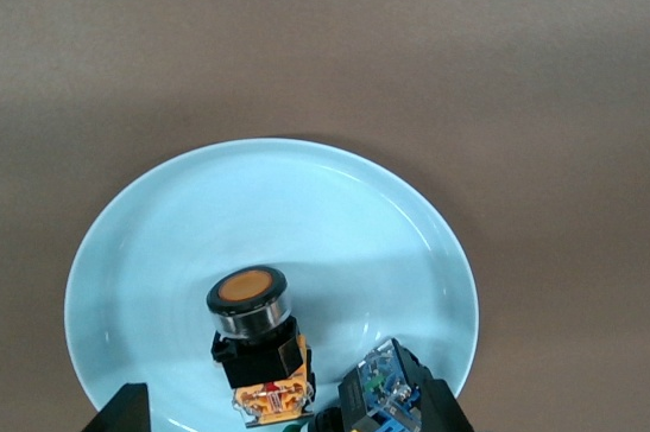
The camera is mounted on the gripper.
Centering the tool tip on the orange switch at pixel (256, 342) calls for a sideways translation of 16 mm to the left.
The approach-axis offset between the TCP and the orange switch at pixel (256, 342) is 31 mm.
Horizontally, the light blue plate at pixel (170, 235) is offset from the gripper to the left.
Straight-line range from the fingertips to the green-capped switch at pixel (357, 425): 59 mm.
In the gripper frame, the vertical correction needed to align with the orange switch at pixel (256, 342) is 6 mm up.
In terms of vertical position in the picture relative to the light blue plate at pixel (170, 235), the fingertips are further down.
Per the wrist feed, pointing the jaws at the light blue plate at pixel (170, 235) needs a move up.
